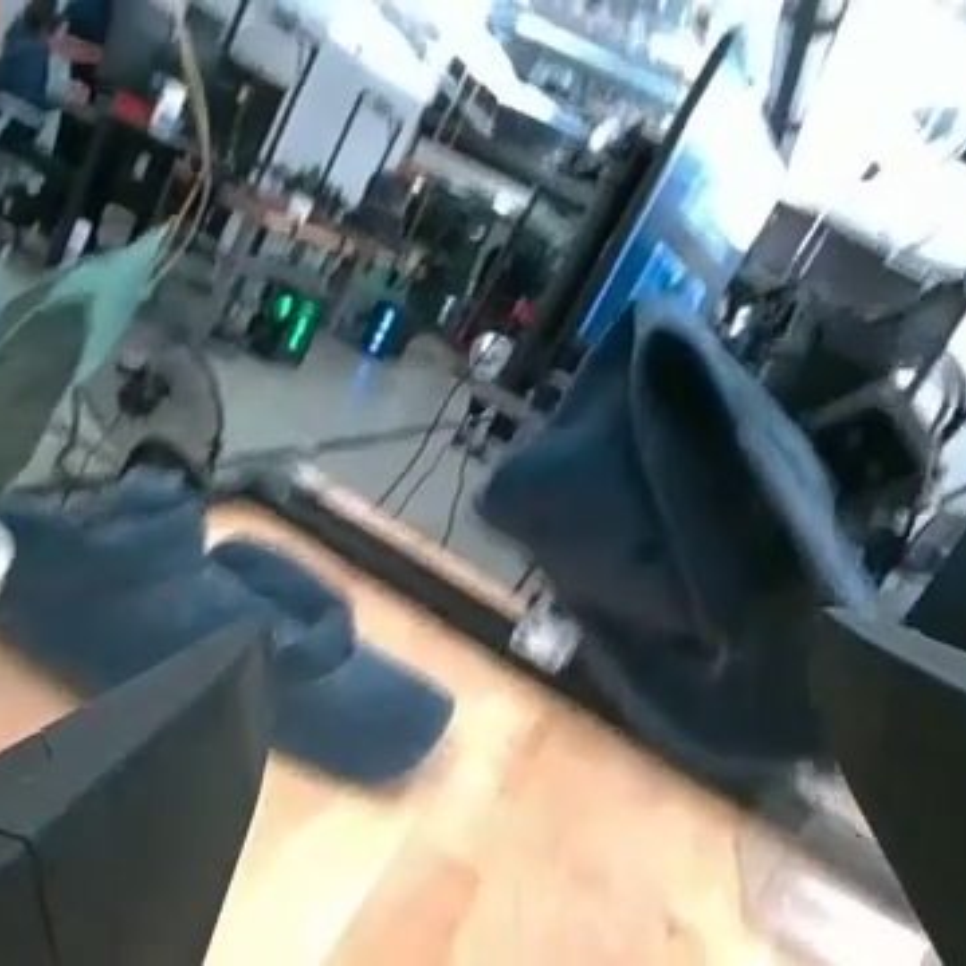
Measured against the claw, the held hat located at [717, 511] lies right.
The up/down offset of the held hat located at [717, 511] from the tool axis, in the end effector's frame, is 2in down.
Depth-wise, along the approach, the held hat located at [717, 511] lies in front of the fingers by 7in.
